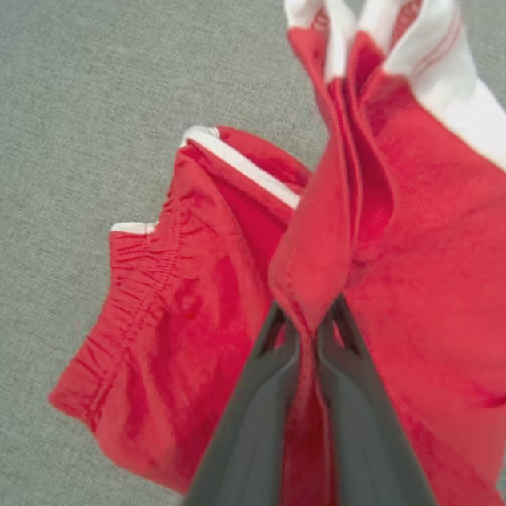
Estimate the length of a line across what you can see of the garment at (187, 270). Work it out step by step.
True span ≈ 14.0 cm
Edge pixels: (112, 460), (244, 131)
Span in pixels = sqrt((244 - 112)^2 + (460 - 131)^2) = 354 px
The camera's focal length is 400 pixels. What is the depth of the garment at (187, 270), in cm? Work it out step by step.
Depth = focal length * true span / span in pixels = 400 * 14.0 / 354 = 15.8 cm
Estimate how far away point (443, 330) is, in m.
0.144
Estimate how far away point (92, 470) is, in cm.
17.8
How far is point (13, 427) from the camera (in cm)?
18.3
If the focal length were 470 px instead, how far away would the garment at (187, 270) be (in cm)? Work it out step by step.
Depth = focal length * true span / span in pixels = 470 * 14.0 / 354 = 18.6 cm
